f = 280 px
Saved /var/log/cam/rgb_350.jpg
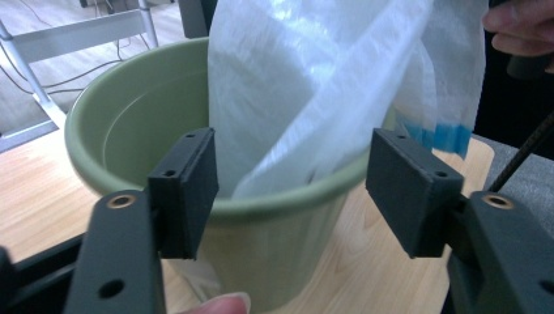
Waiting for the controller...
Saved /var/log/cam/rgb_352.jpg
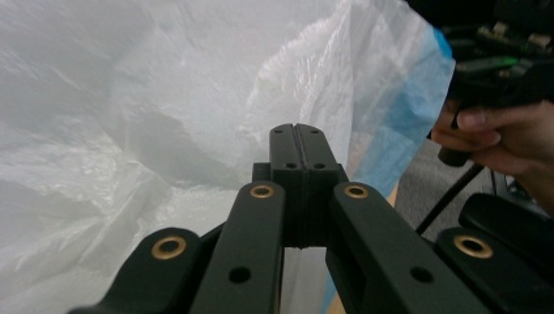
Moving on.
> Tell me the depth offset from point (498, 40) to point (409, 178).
roughly 122.0 centimeters
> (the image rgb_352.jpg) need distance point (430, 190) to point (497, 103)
roughly 135.2 centimeters
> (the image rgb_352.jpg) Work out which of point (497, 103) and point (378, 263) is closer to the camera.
point (378, 263)
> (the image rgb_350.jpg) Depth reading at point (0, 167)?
roughly 41.5 centimeters
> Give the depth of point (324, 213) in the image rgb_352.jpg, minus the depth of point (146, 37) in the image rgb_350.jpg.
-187.5 centimeters
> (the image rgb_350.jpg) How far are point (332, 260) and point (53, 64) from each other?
roughly 258.0 centimeters
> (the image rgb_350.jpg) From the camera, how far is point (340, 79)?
roughly 15.8 centimeters
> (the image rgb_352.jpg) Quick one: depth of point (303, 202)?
roughly 8.7 centimeters
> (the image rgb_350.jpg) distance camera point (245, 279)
roughly 19.4 centimeters
